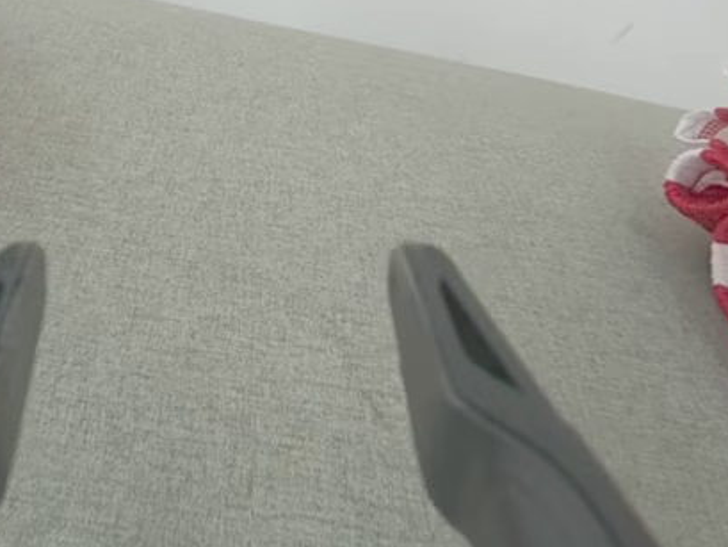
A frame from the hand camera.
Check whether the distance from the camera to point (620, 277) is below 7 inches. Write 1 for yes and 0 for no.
0
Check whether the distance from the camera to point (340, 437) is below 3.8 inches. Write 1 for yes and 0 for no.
0
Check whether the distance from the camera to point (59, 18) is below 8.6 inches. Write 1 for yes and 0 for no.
0
